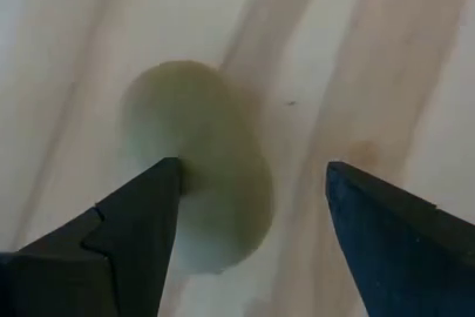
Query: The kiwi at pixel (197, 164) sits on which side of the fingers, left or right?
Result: left
